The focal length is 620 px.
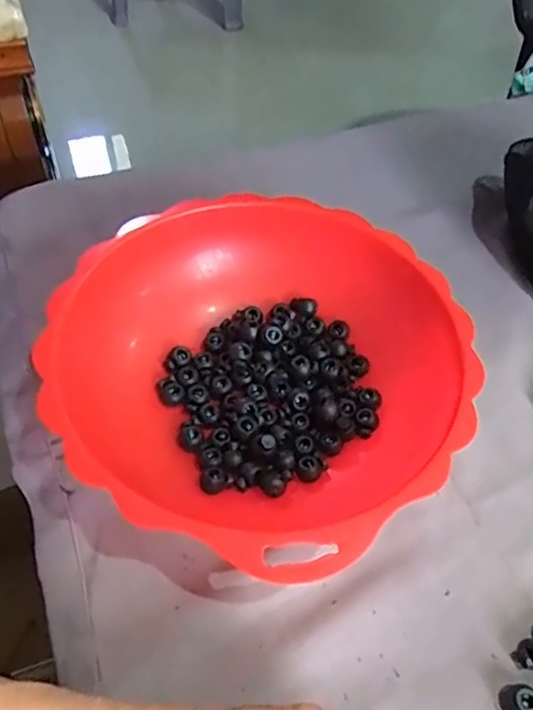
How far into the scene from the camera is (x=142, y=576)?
0.345 metres

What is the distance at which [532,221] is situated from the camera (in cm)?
53.7

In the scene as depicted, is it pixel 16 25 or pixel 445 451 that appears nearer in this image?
pixel 445 451

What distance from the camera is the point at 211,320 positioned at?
42.6 centimetres

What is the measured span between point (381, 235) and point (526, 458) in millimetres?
176

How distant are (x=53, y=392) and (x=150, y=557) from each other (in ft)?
0.349

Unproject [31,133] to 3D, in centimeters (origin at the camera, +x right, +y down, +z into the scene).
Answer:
(-37.2, -35.2, 100.5)

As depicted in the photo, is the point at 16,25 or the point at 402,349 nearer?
the point at 402,349

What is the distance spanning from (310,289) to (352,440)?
4.56 inches

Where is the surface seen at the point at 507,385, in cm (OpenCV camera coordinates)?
(17.1, 2.2, 43.5)

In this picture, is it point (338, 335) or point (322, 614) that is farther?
point (338, 335)

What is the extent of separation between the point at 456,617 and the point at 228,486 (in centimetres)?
14.6

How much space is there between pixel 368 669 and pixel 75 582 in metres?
0.162

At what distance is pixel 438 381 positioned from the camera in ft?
1.207

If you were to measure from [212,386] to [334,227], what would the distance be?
13.8 cm

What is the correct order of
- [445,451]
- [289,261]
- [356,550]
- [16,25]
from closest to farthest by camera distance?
1. [356,550]
2. [445,451]
3. [289,261]
4. [16,25]

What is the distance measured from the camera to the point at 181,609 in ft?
1.094

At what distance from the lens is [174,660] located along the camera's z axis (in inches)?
12.72

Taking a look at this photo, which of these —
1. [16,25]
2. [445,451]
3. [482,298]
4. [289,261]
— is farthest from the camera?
[16,25]

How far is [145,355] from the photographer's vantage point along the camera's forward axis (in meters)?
0.409

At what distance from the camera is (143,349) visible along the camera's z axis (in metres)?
0.408

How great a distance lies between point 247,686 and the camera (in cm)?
31.8

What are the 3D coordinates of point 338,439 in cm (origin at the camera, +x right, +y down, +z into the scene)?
(4.5, 5.3, 38.9)
